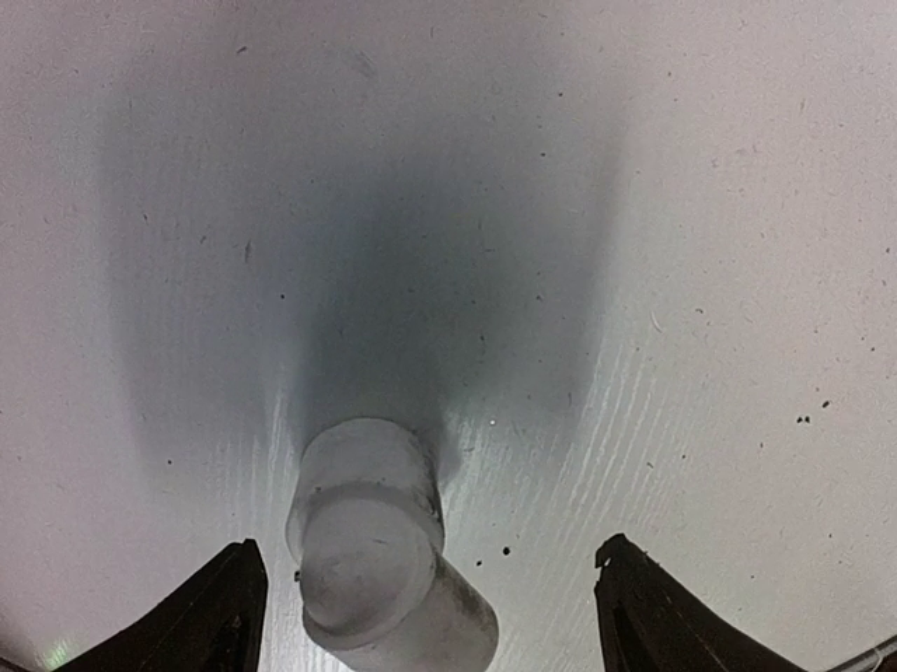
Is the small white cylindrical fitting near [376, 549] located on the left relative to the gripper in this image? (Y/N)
Y.
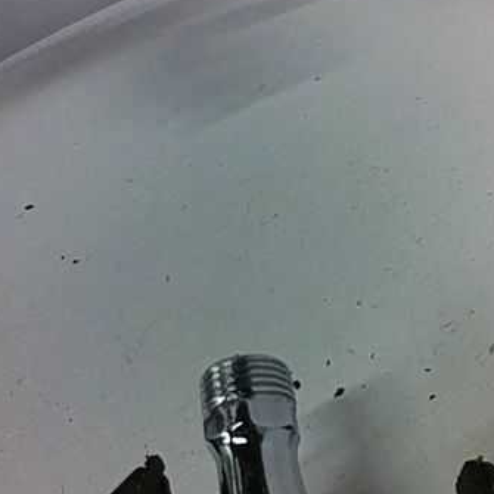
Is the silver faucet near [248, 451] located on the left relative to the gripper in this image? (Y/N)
Y.
